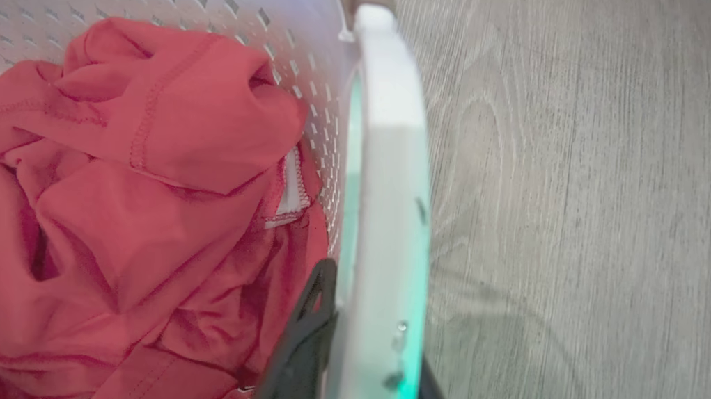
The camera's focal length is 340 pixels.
1. depth check: point (x=260, y=297) beyond point (x=202, y=186)?
Yes
2. In this image, which is closer: point (x=577, y=103) or point (x=174, y=304)? Tell me briefly.
Point (x=174, y=304).
3. Of point (x=150, y=276) and point (x=322, y=230), which lies nearer to the camera? Tell me briefly.
Point (x=150, y=276), by the look of it.
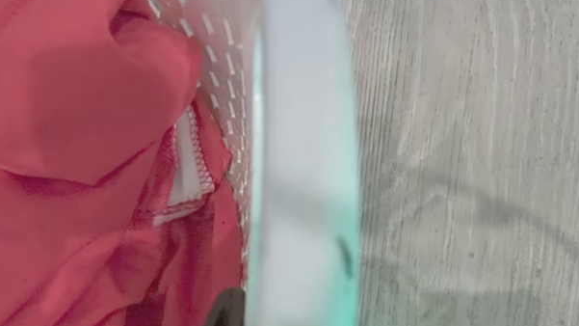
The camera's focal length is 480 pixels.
4. depth check: point (x=68, y=271) beyond point (x=421, y=176)?
No
5. In this image, which is closer: point (x=551, y=239) or point (x=61, y=260)? Tell me briefly.
Point (x=61, y=260).
6. Of point (x=165, y=181) and point (x=373, y=190), which lies nearer to the camera? Tell me briefly.
Point (x=165, y=181), by the look of it.
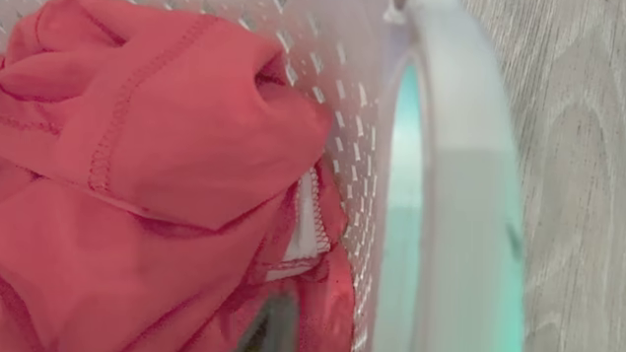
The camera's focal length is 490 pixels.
7. depth check: point (x=76, y=261) beyond point (x=620, y=339)?
No
